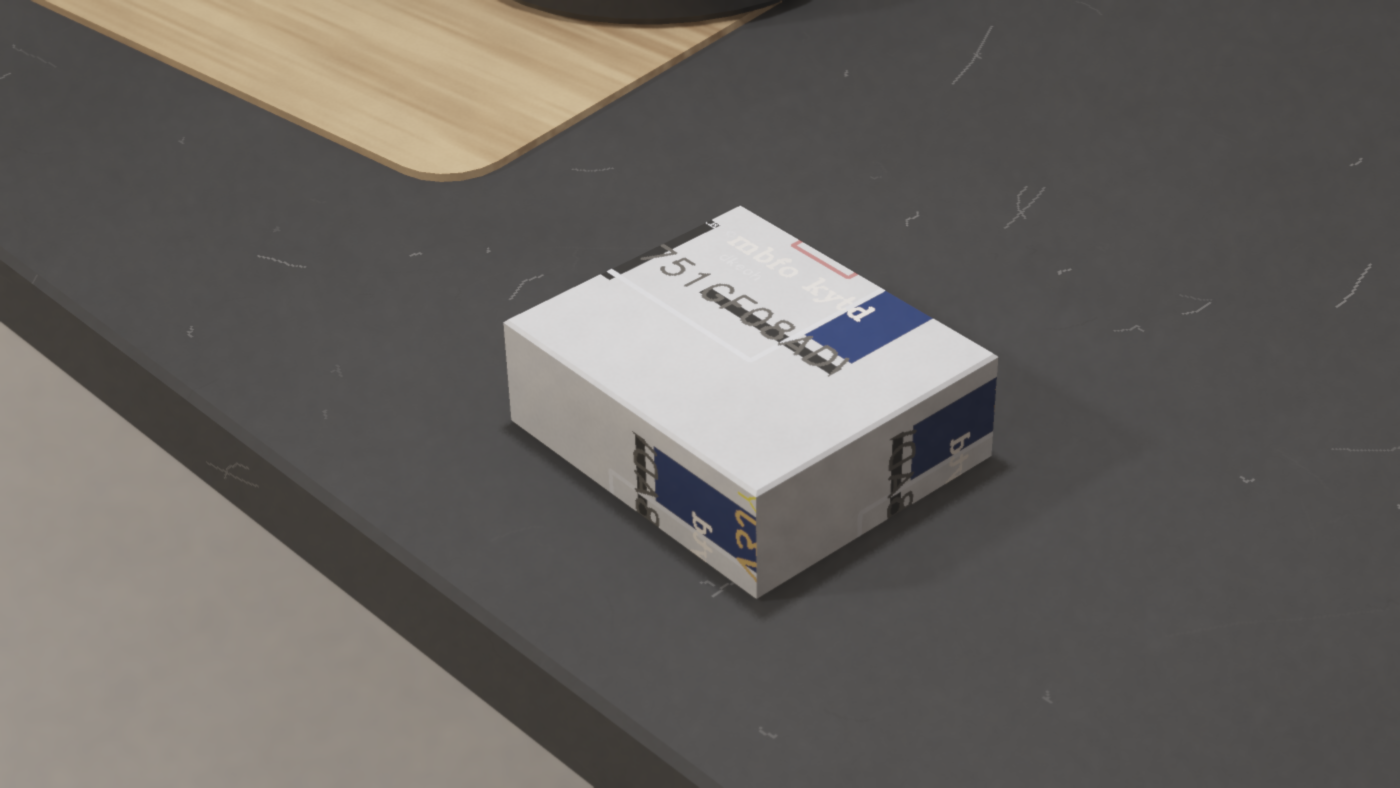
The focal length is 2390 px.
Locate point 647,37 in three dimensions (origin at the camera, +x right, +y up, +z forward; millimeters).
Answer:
(-15, 102, 684)

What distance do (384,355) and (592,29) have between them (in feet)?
0.53

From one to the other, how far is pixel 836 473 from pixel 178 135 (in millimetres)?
247

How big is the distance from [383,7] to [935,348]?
0.844ft

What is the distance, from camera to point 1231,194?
2.021 ft

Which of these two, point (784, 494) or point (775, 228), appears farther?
point (775, 228)

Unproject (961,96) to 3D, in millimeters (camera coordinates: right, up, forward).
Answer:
(72, 82, 659)

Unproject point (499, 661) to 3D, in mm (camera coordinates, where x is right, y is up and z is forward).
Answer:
(-41, -55, 494)

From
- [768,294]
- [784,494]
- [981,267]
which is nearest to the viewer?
[784,494]

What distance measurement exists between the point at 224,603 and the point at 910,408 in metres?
1.01

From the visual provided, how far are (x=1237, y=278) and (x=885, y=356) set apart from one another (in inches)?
4.66

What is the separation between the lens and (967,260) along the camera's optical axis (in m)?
0.59

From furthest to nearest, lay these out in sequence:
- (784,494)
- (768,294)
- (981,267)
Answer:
(981,267) > (768,294) > (784,494)

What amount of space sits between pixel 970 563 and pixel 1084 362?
78mm

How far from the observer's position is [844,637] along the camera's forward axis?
1.589ft

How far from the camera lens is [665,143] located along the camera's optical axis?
642 millimetres

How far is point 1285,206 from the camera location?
2.005 ft

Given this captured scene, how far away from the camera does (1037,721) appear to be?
0.46 meters

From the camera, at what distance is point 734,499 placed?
1.586ft

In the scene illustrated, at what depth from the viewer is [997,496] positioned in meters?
0.52

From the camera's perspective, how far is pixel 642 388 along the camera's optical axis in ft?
1.66

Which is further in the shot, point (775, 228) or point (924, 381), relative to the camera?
point (775, 228)
